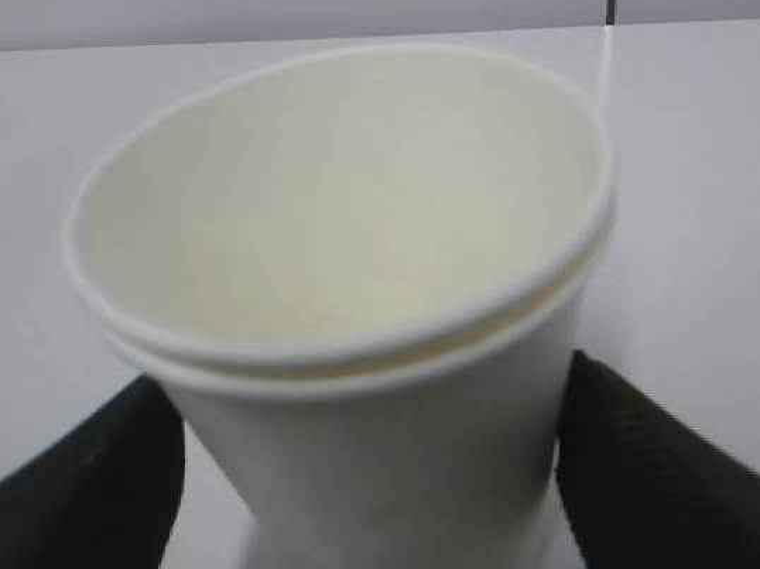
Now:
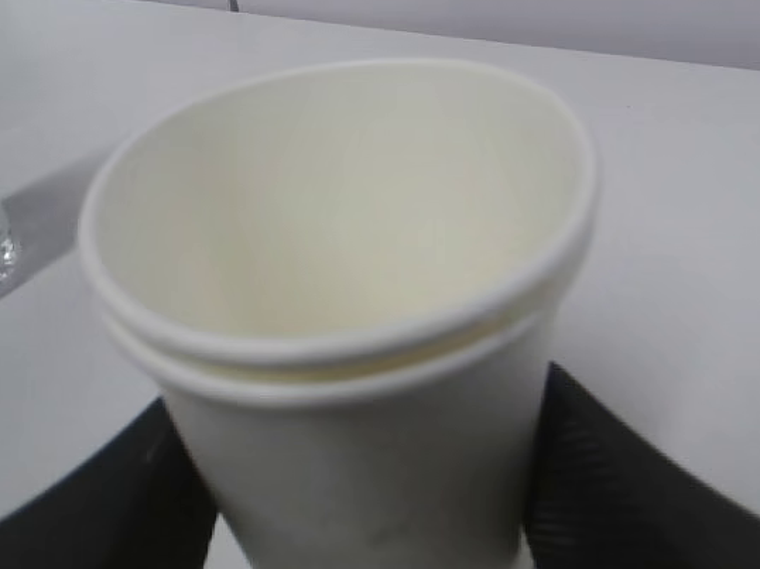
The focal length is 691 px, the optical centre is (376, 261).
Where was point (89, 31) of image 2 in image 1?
out of view
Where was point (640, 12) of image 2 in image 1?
out of view
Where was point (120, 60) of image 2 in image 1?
out of view
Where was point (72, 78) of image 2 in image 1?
out of view
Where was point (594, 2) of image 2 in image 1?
out of view
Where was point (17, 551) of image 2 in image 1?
on the gripper
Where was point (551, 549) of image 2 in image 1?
on the gripper
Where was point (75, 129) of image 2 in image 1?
out of view
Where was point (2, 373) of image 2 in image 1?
out of view
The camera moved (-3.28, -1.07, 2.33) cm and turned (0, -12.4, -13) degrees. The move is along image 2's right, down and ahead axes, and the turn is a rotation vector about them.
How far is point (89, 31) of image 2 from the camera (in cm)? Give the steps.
Match in image 1: out of view, so can't triangulate
Depth ≈ 48.3 cm
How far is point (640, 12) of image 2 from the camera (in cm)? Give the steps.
Match in image 1: out of view, so can't triangulate
Depth ≈ 34.0 cm
